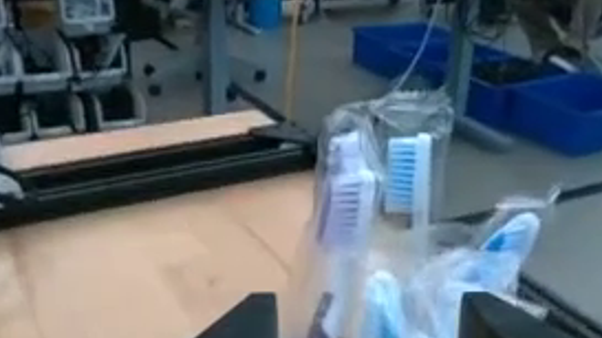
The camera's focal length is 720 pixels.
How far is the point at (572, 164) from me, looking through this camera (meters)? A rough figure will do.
2.9 metres

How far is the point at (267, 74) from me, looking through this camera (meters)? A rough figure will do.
3.8 metres

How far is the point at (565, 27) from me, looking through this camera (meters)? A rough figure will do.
3.5 metres

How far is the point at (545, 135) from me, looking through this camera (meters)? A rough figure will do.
3.1 metres

